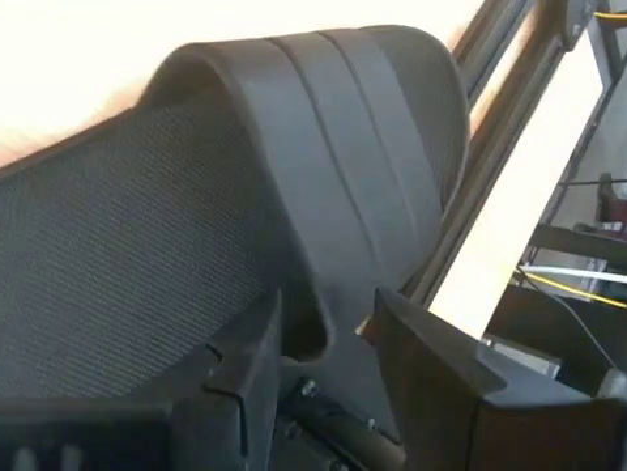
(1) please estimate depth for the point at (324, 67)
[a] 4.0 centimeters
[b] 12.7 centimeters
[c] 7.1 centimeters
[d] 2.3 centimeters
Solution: [b] 12.7 centimeters
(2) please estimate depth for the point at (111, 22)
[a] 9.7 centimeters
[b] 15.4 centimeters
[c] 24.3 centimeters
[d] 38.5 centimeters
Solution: [b] 15.4 centimeters
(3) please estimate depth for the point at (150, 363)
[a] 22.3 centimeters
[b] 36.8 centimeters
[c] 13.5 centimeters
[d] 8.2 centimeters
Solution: [c] 13.5 centimeters
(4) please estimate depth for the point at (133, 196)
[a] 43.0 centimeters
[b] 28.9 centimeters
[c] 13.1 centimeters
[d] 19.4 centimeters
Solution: [c] 13.1 centimeters
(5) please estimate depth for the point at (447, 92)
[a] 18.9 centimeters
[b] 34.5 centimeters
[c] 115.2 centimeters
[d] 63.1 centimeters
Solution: [a] 18.9 centimeters
